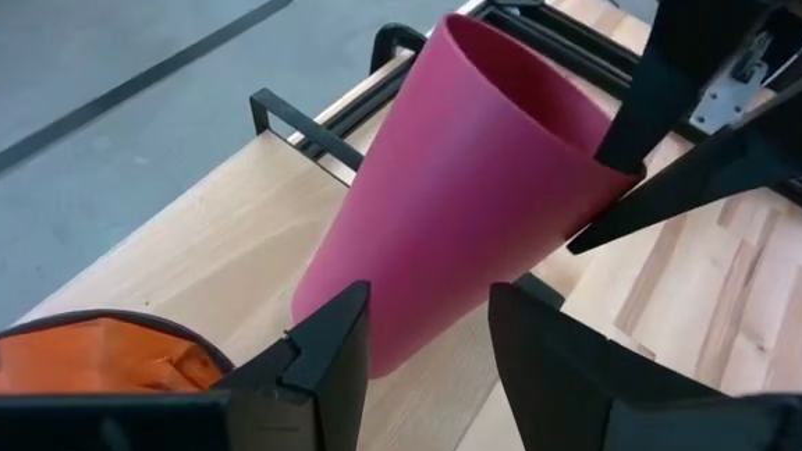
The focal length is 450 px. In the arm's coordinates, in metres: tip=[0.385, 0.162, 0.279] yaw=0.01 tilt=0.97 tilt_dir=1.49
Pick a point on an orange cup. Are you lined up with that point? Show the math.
Orange cup: at (95, 357)
Going straight down, the gripper lands at: (376, 415)
Error right in the image ≈ -0.079 m
Error up in the image ≈ -0.013 m (as if seen from straight overhead; perspective puts the point's pixel above the landing spot)
Image right, in the arm's axes = (cos(yaw), sin(yaw)) = (cos(0.01), sin(0.01)) = (1.000, 0.010)
Image up, in the arm's axes = (-sin(yaw), cos(yaw)) = (-0.010, 1.000)
Move = error right · image right + error up · image up = -0.079 · (1.000, 0.010) + (-0.013) · (-0.010, 1.000) = (-0.079, -0.014) m
New position = tip + move = (0.385, 0.162) + (-0.079, -0.014) = (0.306, 0.148) m
Distance to move = √((-0.079)² + (-0.014)²) = 0.080 m
Lined up (within 0.02 m)? 0.080 ≥ 0.02, so no
